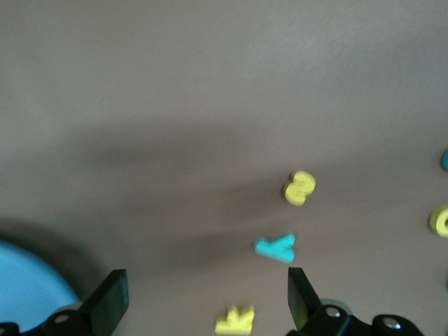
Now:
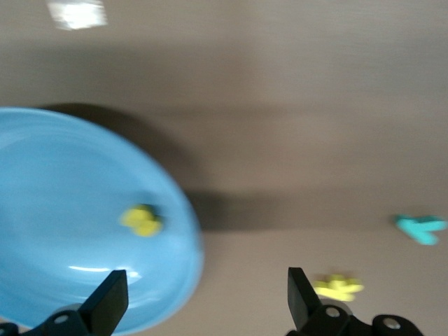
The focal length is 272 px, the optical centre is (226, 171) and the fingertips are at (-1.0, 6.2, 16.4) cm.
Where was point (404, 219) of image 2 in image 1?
[260, 243]
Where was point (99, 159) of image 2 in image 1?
out of view
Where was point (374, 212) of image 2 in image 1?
[232, 244]
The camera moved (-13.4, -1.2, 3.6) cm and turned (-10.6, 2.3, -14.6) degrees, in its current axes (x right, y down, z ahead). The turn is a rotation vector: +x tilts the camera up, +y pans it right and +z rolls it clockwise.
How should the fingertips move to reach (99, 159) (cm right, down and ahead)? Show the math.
Match in image 1: out of view, so can't triangulate
Estimated depth ≈ 18.3 cm
Right of the camera = (x - centre x) · depth / focal length = (99 - 226) · 18.3 / 272 = -8.5 cm
Down from the camera = (y - centre y) · depth / focal length = (159 - 171) · 18.3 / 272 = -0.8 cm
From the fingertips = (right, down, depth) - fingertips = (-8.5, -0.8, 18.3) - (-1.0, 6.2, 16.4) = (-7.5, -7.0, 1.9) cm
Between the fingers? no
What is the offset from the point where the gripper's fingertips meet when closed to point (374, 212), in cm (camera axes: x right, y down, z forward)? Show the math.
Match in image 1: (232, 244)
Lens distortion: small
Without the rotation = (232, 244) rotated by (10.6, -2.3, 14.6) degrees = (209, 190)
Parallax in x = 209 - 374 = -165 px
Pixels from centre = 209 - 226 = -17 px
Depth = (focal length · move right - pixels from centre · move ahead) / parallax = (272 · (-13.4) - (-17) · 3.6) / (-165) = (-3644.8 - (-61.2)) / (-165) = -3583.6 / (-165) = 21.7 cm
Right of the camera ≈ 12.0 cm
Down from the camera ≈ 3.3 cm
From the fingertips = (right, down, depth) - fingertips = (12.0, 3.3, 21.7) - (-1.0, 6.2, 16.4) = (13.0, -2.9, 5.3) cm
Between the fingers? no
